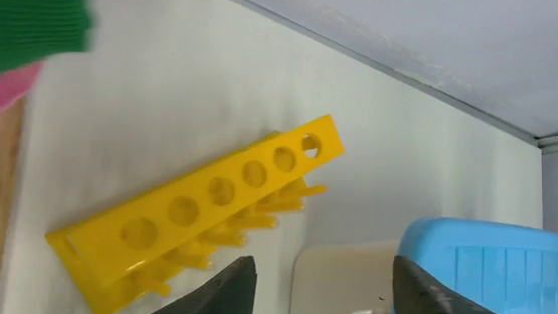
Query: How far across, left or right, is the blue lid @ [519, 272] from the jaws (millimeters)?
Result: 189 millimeters to the right
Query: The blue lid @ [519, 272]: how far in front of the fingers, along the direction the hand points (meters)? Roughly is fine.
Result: 0.11 meters
